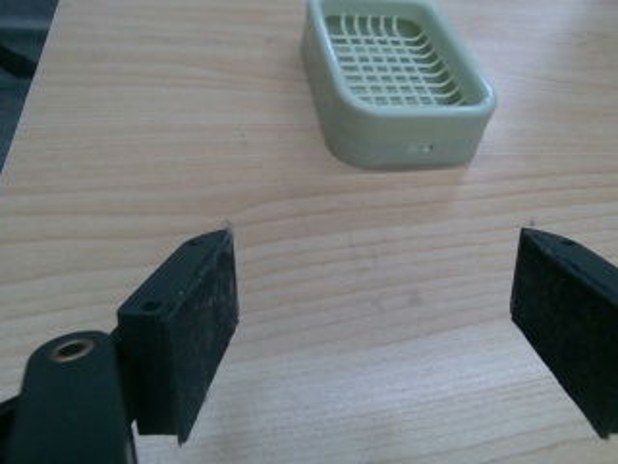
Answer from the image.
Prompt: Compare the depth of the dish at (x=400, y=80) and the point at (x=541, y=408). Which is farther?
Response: the dish at (x=400, y=80)

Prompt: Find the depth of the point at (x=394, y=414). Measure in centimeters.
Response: approximately 14.4 cm

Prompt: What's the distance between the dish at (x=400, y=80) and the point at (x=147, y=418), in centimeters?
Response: approximately 22.1 cm

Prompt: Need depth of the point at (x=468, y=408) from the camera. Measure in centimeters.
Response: approximately 14.7 cm

